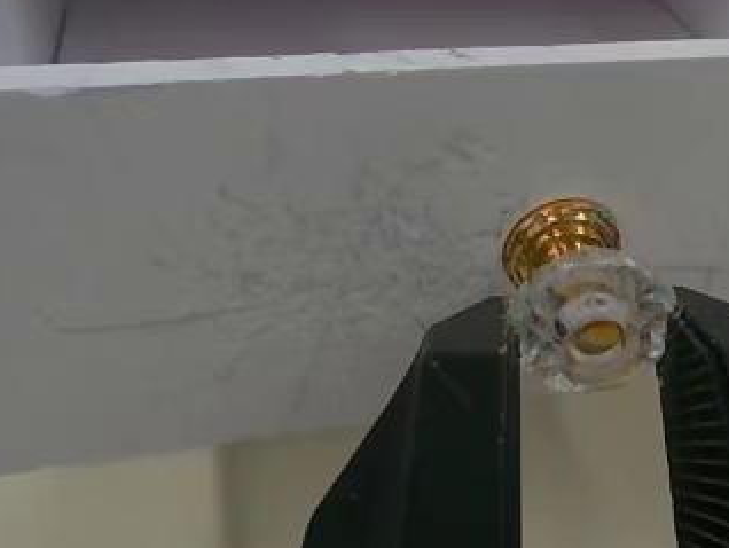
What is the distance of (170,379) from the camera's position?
0.107m

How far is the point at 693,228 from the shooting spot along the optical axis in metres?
0.104

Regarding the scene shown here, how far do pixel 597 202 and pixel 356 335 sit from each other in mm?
32

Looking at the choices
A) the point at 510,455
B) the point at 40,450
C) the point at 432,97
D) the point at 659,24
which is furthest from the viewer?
the point at 659,24

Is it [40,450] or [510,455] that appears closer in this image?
[510,455]

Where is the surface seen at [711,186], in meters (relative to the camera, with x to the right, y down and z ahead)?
(0.041, -0.010, 0.101)

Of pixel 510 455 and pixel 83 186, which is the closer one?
pixel 510 455

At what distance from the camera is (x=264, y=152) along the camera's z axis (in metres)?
0.091

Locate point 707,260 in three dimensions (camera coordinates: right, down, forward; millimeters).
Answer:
(43, -2, 108)

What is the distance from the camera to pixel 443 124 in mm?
91

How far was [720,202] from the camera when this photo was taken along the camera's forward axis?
0.337 ft

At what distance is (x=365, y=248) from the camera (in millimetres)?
100

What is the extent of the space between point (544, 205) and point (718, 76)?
0.024 metres

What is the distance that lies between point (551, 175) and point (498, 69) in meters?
0.015

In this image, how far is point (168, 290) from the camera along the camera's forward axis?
0.099 metres

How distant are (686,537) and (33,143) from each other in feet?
0.228

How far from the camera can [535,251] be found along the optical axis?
0.098 meters

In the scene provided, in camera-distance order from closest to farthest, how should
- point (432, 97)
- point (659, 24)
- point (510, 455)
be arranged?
point (510, 455), point (432, 97), point (659, 24)

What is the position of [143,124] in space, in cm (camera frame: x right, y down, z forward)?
(-2.0, -1.4, 8.7)

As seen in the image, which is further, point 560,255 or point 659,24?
point 659,24

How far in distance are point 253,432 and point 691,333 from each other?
5.5cm

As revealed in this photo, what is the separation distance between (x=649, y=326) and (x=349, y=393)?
3.9 centimetres

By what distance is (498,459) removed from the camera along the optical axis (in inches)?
2.65
